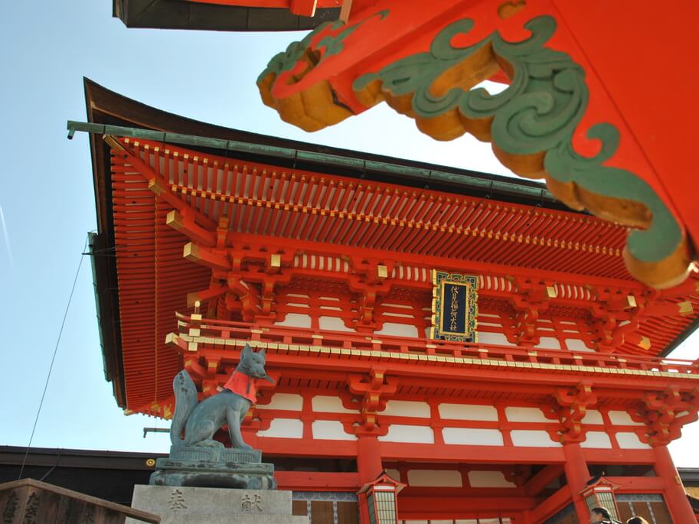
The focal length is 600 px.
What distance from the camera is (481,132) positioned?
2.04 meters

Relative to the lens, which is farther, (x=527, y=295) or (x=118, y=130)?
(x=527, y=295)

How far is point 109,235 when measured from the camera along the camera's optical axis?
10992 millimetres

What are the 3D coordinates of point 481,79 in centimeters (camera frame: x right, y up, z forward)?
(50, 69, 227)

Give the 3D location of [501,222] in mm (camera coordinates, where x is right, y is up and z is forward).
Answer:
(2709, 711, 10711)

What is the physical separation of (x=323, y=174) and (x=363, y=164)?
67cm

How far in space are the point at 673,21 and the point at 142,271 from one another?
1068 centimetres

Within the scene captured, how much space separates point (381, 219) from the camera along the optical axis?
404 inches

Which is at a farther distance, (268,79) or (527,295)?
(527,295)

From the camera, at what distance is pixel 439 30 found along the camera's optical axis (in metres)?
2.33

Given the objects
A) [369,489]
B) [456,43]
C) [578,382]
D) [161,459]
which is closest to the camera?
[456,43]

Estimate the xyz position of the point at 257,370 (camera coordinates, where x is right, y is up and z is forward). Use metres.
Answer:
(-1.08, -1.28, 7.10)

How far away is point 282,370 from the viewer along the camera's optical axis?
9532mm

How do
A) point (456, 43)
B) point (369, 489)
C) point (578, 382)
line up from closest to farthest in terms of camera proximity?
1. point (456, 43)
2. point (369, 489)
3. point (578, 382)

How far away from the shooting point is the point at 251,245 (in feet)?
34.1

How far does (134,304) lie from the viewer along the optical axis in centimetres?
1198

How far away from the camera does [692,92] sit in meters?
1.65

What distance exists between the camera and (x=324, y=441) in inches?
368

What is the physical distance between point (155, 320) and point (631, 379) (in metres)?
9.16

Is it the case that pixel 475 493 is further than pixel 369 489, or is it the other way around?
pixel 475 493

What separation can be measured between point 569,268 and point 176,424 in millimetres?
8200

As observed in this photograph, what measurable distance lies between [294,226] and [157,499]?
548 cm

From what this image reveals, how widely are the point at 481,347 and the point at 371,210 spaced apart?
318cm
